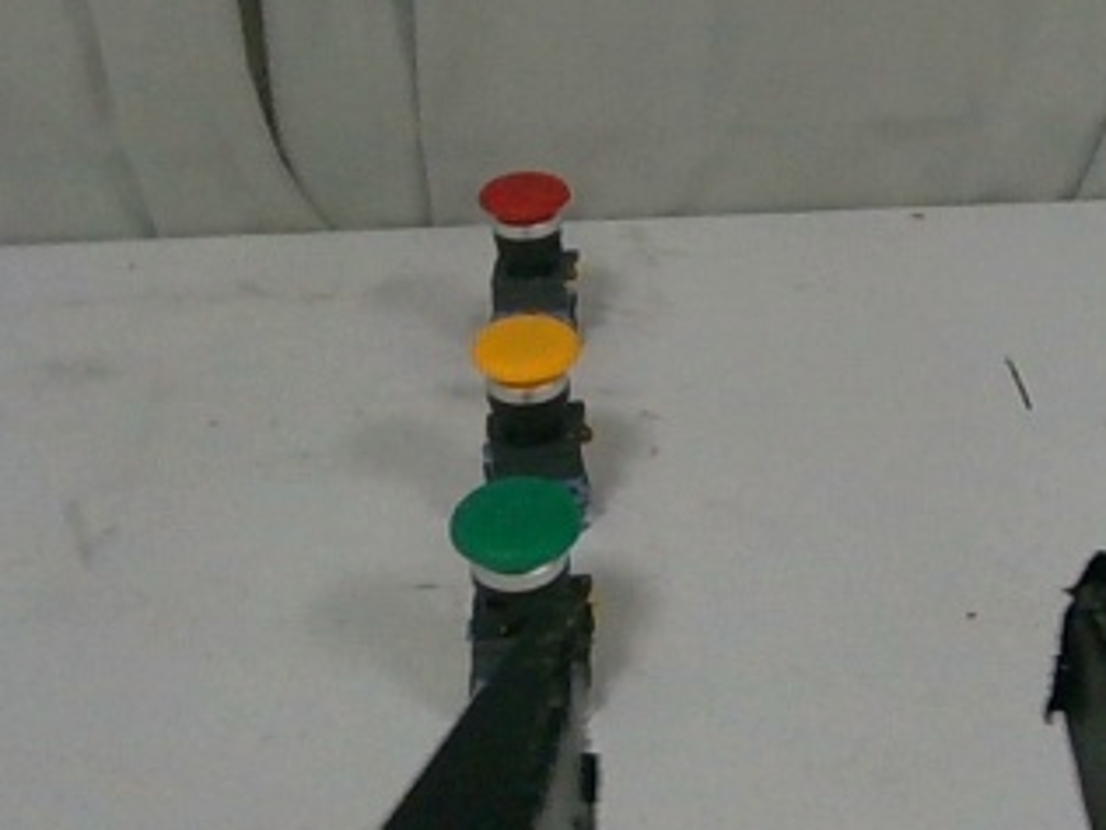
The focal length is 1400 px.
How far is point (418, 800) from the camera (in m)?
0.077
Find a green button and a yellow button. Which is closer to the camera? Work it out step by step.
Green button: pixel (519, 527), depth ≈ 40.2 cm
Yellow button: pixel (526, 351), depth ≈ 48.0 cm
Depths: 40.2 < 48.0
Answer: green button
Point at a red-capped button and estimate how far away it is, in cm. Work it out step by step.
Location: (519, 201)
Edges: (481, 199), (568, 199)
Apparent size = 568 - 481 = 87 px
Physical size ≈ 3.6 cm
Depth = focal length * physical size / apparent size = 1400 * 3.6 / 87 = 57.9 cm
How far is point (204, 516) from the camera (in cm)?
52.8
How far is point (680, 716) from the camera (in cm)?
43.7
